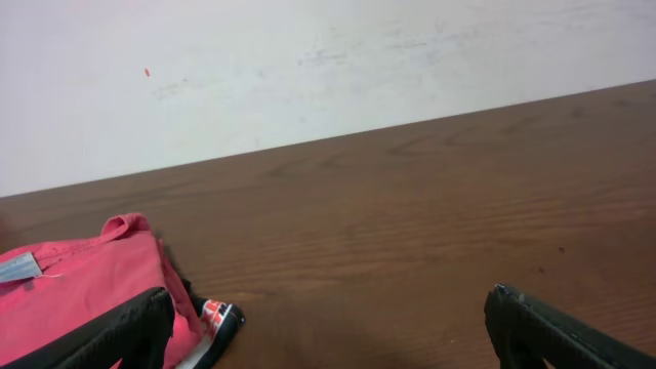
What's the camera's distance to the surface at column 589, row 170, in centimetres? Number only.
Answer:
42.3
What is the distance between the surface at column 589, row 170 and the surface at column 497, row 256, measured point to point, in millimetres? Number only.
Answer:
216
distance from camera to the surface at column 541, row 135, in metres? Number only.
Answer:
0.514
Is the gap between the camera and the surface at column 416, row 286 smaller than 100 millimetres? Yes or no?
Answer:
No.
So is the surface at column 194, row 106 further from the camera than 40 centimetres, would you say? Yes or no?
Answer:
Yes.
